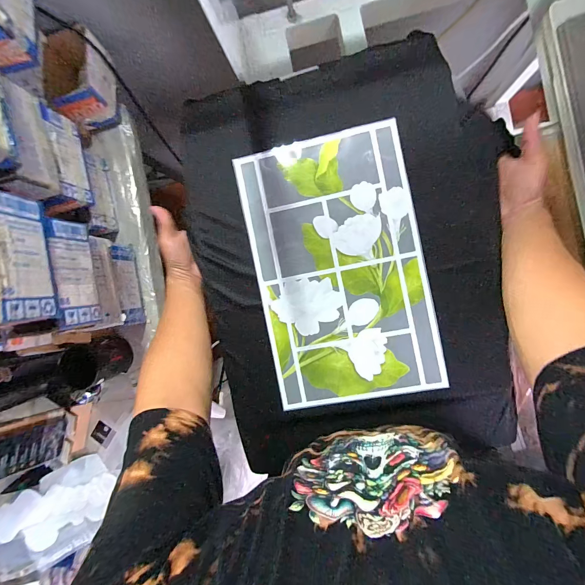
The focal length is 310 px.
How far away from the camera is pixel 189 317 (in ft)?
1.55

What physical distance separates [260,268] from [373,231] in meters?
0.17

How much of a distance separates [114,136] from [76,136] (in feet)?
0.36

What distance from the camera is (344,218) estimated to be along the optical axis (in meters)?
0.45

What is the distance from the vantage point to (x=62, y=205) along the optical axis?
50.7 cm

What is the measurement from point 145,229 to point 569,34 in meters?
0.74

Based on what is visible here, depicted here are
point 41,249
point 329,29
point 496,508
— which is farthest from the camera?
point 329,29

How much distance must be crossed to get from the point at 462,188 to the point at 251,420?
470 millimetres

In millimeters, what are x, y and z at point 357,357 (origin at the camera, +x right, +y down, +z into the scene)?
(96, 95, 455)

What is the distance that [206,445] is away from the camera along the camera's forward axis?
345 millimetres

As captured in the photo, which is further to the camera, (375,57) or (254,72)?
(254,72)

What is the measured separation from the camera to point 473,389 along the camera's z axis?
45.1cm

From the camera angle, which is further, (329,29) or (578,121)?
(329,29)

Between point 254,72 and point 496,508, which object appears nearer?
point 496,508

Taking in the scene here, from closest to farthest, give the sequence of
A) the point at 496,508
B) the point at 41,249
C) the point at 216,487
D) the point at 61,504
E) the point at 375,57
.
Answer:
the point at 496,508 < the point at 216,487 < the point at 41,249 < the point at 375,57 < the point at 61,504

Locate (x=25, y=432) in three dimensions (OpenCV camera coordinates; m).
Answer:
(-0.476, 0.250, 0.572)

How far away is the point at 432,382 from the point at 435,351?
44mm

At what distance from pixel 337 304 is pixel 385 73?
1.129 ft

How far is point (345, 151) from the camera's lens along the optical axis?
1.476ft

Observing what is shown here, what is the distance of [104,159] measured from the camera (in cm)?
65.2

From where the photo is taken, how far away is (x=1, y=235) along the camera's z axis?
1.126ft

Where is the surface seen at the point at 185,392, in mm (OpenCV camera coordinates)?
(-130, 123, 389)

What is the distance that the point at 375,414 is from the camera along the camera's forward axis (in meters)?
0.50
